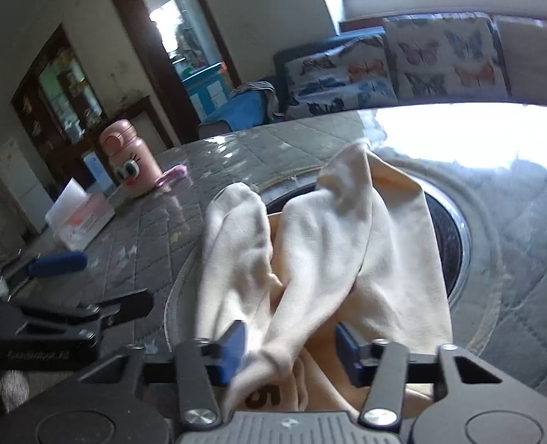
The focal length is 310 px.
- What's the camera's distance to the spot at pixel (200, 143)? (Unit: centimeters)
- Maybe 73.7 centimeters.
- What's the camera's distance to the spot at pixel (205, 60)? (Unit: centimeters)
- Maybe 378.9 centimeters.
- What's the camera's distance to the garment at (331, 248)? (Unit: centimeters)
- Maybe 21.5 centimeters.
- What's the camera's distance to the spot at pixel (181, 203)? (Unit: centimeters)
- Maybe 49.5 centimeters.
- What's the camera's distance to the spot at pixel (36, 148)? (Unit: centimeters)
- Maybe 369.5 centimeters.
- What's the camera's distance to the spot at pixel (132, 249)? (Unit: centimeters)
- Maybe 44.0 centimeters.
